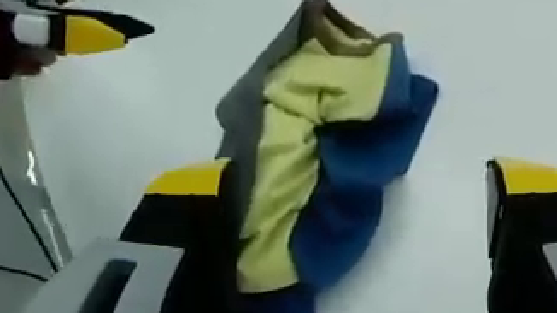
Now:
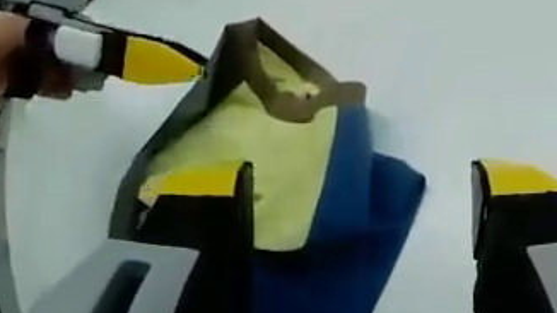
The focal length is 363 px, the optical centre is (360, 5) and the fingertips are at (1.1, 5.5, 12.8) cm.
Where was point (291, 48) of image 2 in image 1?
[344, 20]
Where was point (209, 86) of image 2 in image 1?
[294, 37]
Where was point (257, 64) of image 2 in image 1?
[324, 26]
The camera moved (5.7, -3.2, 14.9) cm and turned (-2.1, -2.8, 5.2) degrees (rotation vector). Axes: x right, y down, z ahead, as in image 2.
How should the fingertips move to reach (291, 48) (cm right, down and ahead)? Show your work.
In image 1: (344, 20)
Lens distortion: small
Without the rotation = (344, 20) rotated by (2.1, 2.8, -5.2) degrees = (363, 7)
Shift in x = 363 - 291 = 72 px
Pixels from centre = 363 - 360 = 3 px
Depth = (focal length * move right - pixels from centre * move ahead) / shift = (363 * 5.7 - 3 * 14.9) / 72 = (2069.1 - 44.7) / 72 = 2024.4 / 72 = 28.1 cm
Right of the camera: about -5.5 cm
Down from the camera: about 3.4 cm
Offset = (right, down, depth) - fingertips = (-5.5, 3.4, 28.1) - (1.1, 5.5, 12.8) = (-6.6, -2.1, 15.3) cm
Between the fingers? no
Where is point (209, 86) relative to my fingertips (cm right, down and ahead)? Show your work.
In image 1: (294, 37)
Lens distortion: too large to triangulate
Depth: about 24.5 cm
Right of the camera: about -11.1 cm
Down from the camera: about 5.9 cm
Offset = (right, down, depth) - fingertips = (-11.1, 5.9, 24.5) - (1.1, 5.5, 12.8) = (-12.2, 0.4, 11.7) cm
Between the fingers? no
